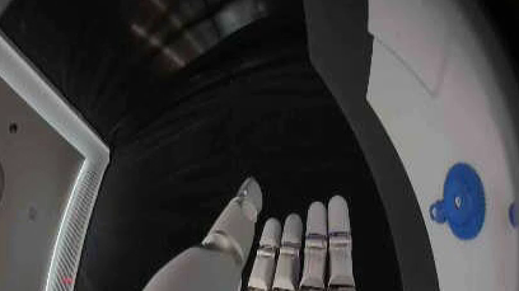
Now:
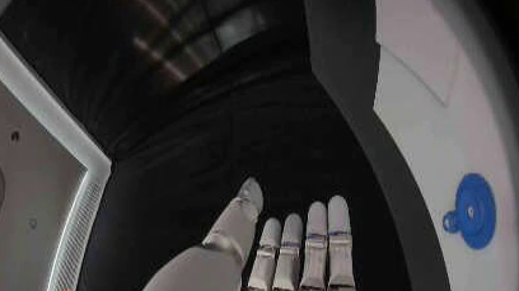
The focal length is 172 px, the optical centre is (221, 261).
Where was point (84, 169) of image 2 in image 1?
[82, 157]
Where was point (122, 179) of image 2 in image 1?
[121, 167]
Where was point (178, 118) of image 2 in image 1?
[177, 105]
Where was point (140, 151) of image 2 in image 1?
[139, 139]
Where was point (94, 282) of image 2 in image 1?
[94, 269]
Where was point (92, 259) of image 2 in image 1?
[91, 247]
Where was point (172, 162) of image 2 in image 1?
[170, 149]
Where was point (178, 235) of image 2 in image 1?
[177, 222]
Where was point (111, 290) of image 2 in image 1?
[111, 276]
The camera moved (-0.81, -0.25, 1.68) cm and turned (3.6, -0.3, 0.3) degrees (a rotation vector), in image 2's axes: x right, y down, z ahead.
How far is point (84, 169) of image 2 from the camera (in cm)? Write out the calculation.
Same point in image 1: (82, 157)
Lens distortion: too large to triangulate
Depth: about 123.8 cm
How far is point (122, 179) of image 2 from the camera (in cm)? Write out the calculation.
Same point in image 1: (121, 167)
Lens distortion: too large to triangulate
Depth: about 129.4 cm
